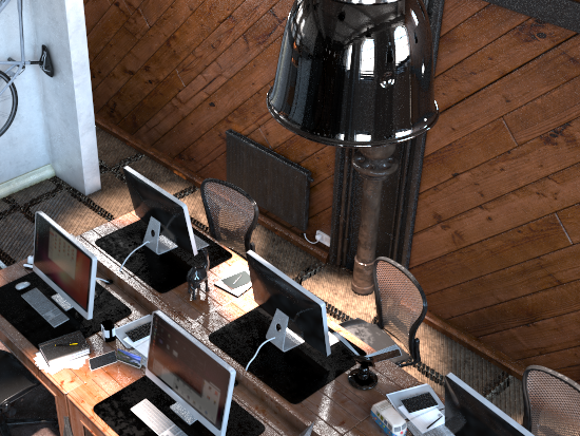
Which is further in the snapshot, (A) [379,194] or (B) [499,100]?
(A) [379,194]

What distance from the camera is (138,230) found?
718 centimetres

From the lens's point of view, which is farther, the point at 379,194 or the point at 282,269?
the point at 282,269

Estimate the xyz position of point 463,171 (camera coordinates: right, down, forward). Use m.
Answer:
(1.24, -0.33, 6.73)

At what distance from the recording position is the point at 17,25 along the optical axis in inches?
324

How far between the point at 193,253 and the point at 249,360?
3.59 ft

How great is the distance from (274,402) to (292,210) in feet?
9.09

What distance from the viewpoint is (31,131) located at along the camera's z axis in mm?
8817

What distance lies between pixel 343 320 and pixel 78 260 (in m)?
2.38

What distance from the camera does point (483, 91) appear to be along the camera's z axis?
249 inches

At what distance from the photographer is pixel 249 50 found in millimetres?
7859

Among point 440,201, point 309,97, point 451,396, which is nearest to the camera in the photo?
point 309,97

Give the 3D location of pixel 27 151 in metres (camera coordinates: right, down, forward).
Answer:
(-2.50, -0.63, 8.89)

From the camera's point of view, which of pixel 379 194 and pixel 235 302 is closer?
pixel 235 302

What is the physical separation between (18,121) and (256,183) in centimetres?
232

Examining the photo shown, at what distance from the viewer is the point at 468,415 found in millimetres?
5155

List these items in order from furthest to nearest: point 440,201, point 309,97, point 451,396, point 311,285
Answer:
point 311,285 → point 440,201 → point 451,396 → point 309,97

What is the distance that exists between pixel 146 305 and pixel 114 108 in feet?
12.6

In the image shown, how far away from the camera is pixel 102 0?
912 cm

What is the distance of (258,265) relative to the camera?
602 centimetres

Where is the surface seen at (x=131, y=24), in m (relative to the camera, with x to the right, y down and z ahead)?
(-1.52, -1.85, 8.94)

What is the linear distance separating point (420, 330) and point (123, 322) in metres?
2.46

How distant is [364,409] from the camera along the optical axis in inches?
226
